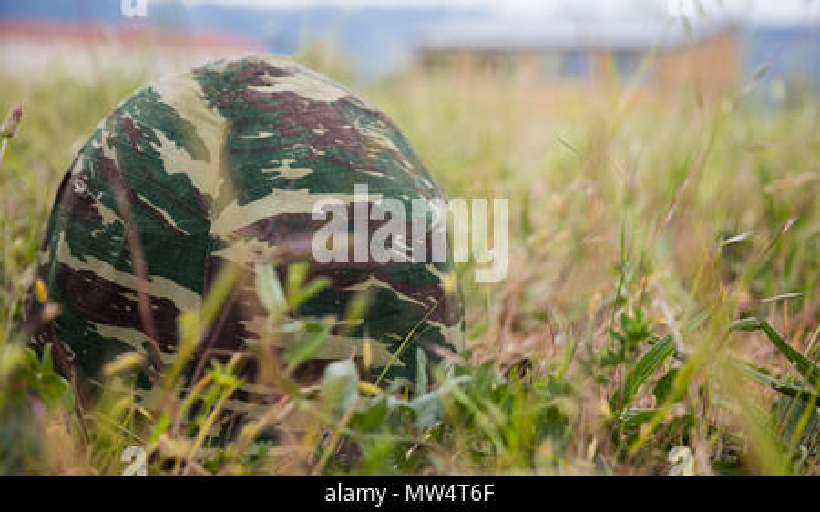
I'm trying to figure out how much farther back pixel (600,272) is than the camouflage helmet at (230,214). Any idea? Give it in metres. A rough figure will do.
0.17 m
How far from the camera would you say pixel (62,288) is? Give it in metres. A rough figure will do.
0.57 m
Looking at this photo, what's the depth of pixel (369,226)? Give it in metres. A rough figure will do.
0.57 m
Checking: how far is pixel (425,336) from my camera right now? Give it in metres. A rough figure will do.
0.59 m
